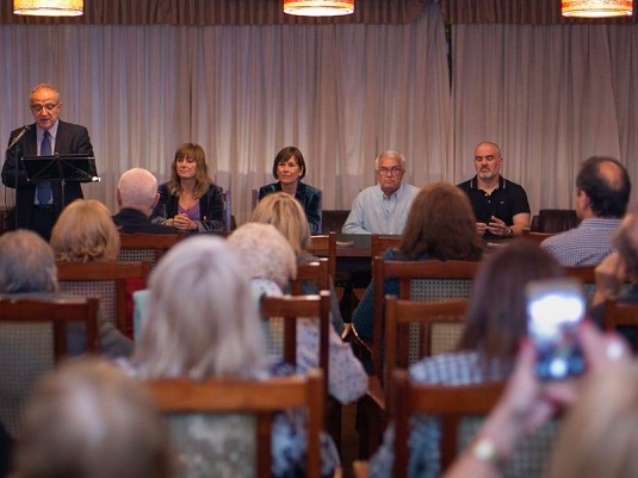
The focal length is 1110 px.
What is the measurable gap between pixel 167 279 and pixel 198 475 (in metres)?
0.38

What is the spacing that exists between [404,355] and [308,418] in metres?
1.39

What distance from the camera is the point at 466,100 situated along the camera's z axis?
30.2 feet

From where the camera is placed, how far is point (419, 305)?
3059mm

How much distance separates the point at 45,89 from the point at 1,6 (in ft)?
8.73

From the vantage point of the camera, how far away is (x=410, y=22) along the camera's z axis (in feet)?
29.6

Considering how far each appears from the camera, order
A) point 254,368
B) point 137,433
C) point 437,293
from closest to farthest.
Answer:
1. point 137,433
2. point 254,368
3. point 437,293

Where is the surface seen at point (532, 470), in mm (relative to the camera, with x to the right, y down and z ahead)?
(404, 438, 2124)

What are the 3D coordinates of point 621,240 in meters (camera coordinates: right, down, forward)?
(0.84, 0.00, 3.13)

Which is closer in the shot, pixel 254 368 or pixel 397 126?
pixel 254 368

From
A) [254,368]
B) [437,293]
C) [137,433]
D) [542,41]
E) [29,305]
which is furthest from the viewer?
[542,41]

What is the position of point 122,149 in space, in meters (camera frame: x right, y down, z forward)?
(-1.65, -0.75, 9.26)

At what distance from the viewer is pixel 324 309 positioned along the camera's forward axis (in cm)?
318

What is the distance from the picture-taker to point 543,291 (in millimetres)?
1757

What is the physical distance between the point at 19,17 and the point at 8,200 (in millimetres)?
1525

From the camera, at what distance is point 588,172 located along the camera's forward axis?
4.27 m

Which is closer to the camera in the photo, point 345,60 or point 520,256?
point 520,256

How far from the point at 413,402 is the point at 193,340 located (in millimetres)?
432

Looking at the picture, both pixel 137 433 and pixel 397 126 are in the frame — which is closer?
pixel 137 433

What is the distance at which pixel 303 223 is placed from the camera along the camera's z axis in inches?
166

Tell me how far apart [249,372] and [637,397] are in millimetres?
981

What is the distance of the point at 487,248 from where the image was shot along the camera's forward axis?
16.3 ft

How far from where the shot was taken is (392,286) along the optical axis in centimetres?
421
